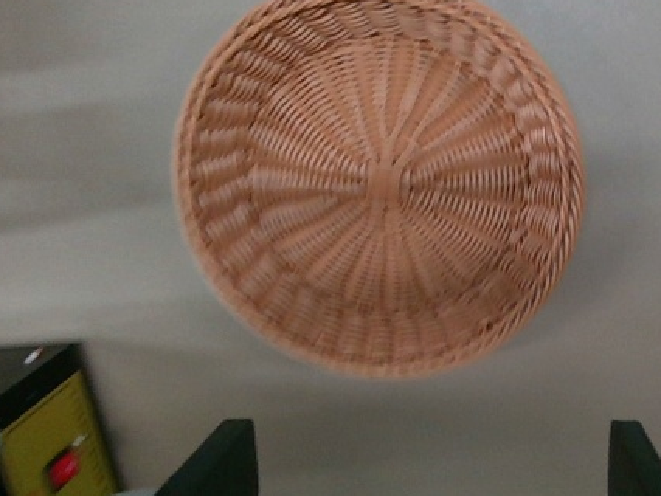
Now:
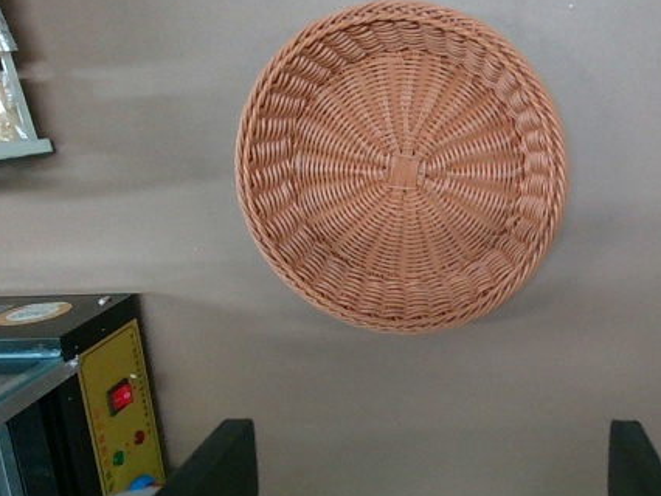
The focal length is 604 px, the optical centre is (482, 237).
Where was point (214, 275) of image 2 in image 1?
[167, 315]
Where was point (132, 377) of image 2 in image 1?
[78, 441]
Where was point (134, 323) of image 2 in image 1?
[75, 377]
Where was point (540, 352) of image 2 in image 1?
[556, 383]
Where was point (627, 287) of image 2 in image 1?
[655, 304]
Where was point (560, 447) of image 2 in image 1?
[583, 485]
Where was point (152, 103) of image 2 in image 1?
[71, 115]
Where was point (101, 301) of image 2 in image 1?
[30, 358]
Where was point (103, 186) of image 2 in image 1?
[21, 218]
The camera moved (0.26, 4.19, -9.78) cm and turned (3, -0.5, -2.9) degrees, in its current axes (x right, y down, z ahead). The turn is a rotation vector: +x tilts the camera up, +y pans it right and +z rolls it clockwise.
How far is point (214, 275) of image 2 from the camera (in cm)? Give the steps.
In image 1: (167, 315)
Lens distortion: small
Corrected for the turn = (167, 315) rotated by (-3, 0.5, 2.9) degrees = (167, 331)
Shift in y = 331 - 275 = 56 px
Pixels from centre = 331 - 237 = 94 px
Depth = (focal length × move down - pixels from centre × move ahead) / shift = (604 × 4.19 - 94 × (-9.78)) / 56 = (2530.76 - (-919.32)) / 56 = 3450.08 / 56 = 61.6 cm
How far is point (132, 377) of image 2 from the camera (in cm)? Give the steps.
In image 1: (78, 441)
Lens distortion: small
Corrected for the turn = (78, 441) rotated by (-3, 0.5, 2.9) degrees = (68, 455)
Shift in y = 455 - 377 = 78 px
Pixels from centre = 455 - 237 = 218 px
Depth = (focal length × move down - pixels from centre × move ahead) / shift = (604 × 4.19 - 218 × (-9.78)) / 78 = (2530.76 - (-2132.04)) / 78 = 4662.8 / 78 = 59.8 cm
